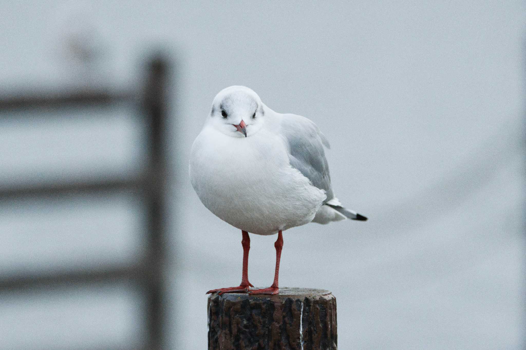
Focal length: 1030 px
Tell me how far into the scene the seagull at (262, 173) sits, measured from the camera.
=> 117.9 cm
